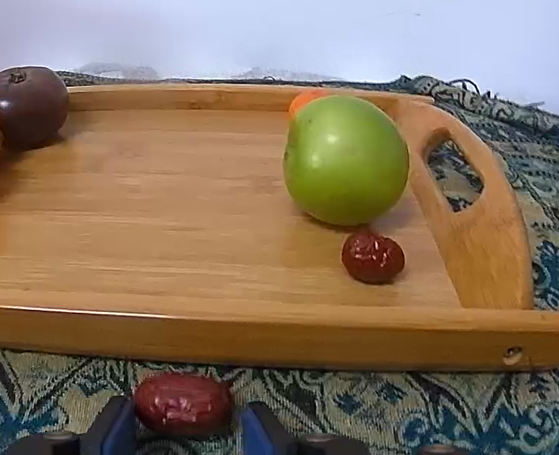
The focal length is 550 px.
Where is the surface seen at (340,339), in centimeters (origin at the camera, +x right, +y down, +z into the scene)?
(2.1, 3.7, 18.1)

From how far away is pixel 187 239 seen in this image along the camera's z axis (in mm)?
247

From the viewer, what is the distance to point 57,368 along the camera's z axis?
18.5 cm

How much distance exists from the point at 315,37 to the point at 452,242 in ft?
1.309

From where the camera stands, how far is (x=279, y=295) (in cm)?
21.7

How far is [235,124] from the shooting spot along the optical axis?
368 millimetres

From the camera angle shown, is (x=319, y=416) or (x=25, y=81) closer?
(x=319, y=416)

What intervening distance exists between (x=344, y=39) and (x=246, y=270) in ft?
1.399

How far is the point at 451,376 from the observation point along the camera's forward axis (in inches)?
7.66

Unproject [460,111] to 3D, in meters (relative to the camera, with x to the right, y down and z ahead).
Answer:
(0.162, -0.103, 0.463)

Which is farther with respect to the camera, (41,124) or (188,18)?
(188,18)

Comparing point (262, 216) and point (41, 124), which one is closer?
point (262, 216)

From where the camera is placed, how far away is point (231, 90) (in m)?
0.389

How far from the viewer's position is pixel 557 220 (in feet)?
0.999

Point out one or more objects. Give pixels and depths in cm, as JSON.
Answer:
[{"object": "red date", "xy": [181, 403], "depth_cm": 15.3}]

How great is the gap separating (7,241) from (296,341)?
0.492 feet

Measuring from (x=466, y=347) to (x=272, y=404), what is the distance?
0.233ft

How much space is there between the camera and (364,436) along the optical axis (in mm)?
169
